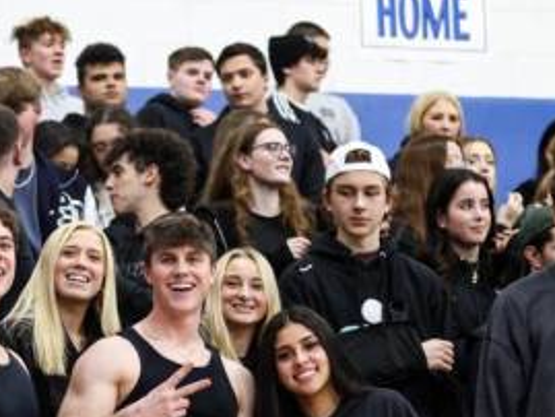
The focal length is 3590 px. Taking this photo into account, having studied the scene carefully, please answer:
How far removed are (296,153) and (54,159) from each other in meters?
1.54

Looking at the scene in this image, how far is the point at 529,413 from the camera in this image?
10.1 metres

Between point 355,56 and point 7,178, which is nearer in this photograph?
point 7,178

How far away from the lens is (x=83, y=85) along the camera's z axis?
51.2ft

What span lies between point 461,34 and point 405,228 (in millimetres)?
7599

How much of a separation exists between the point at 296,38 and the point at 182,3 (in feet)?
10.6

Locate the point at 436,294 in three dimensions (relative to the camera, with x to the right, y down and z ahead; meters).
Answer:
(0.50, 0.27, 11.28)

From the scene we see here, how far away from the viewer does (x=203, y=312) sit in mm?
10715

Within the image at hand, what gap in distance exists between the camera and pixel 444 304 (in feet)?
37.0

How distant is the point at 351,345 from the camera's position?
35.6 feet

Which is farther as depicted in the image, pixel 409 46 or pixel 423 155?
pixel 409 46

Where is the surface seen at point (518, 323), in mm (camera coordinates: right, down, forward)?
(688, 327, 10265)

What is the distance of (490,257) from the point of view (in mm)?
12519

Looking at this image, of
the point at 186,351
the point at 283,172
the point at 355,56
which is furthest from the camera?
the point at 355,56

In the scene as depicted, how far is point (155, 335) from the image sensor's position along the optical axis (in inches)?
396

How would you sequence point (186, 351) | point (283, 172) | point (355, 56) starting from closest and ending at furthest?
point (186, 351) → point (283, 172) → point (355, 56)

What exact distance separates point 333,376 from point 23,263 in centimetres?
121

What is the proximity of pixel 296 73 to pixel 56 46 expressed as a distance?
115 centimetres

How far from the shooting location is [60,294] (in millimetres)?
10321

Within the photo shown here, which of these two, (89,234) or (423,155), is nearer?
(89,234)

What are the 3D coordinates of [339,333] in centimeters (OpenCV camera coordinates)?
(19, 38, 1096)

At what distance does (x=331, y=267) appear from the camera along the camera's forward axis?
11299 mm

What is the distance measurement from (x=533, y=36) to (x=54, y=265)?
10216 millimetres
